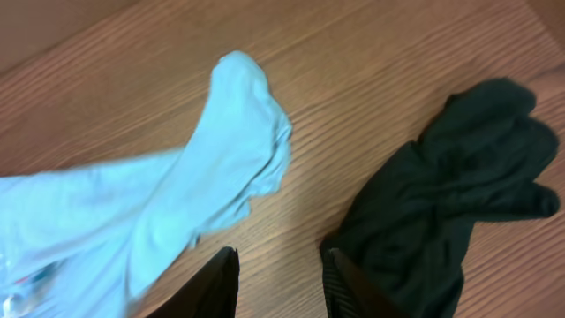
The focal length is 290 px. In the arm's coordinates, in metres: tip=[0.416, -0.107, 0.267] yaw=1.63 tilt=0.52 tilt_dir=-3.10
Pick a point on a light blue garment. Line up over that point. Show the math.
Light blue garment: pixel (110, 216)
Going straight down, the gripper lands at: (278, 204)
Offset right in the image: about -0.218 m
Offset up in the image: about -0.017 m
Image right, in the arm's axes = (cos(yaw), sin(yaw)) = (cos(1.63), sin(1.63)) = (-0.059, 0.998)
Image up, in the arm's axes = (-sin(yaw), cos(yaw)) = (-0.998, -0.059)
Move = offset right * image right + offset up * image up = -0.218 * (-0.059, 0.998) + (-0.017) * (-0.998, -0.059) = (0.030, -0.217) m
Target = tip + move = (0.416, -0.107) + (0.030, -0.217) = (0.446, -0.324) m
Length of the move = sqrt(0.030^2 + (-0.217)^2) = 0.219 m
Lined up before moving (within 0.02 m)? 0.219 >= 0.02, so no
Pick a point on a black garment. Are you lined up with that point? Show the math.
Black garment: pixel (454, 181)
Going straight down, the gripper lands at: (278, 204)
Offset right in the image: about 0.206 m
Offset up in the image: about 0.031 m
Image right, in the arm's axes = (cos(yaw), sin(yaw)) = (cos(1.63), sin(1.63)) = (-0.059, 0.998)
Image up, in the arm's axes = (-sin(yaw), cos(yaw)) = (-0.998, -0.059)
Move = offset right * image right + offset up * image up = 0.206 * (-0.059, 0.998) + 0.031 * (-0.998, -0.059) = (-0.043, 0.204) m
Target = tip + move = (0.416, -0.107) + (-0.043, 0.204) = (0.373, 0.097) m
Length of the move = sqrt((-0.043)^2 + 0.204^2) = 0.208 m
Lined up (within 0.02 m)? 0.208 >= 0.02, so no
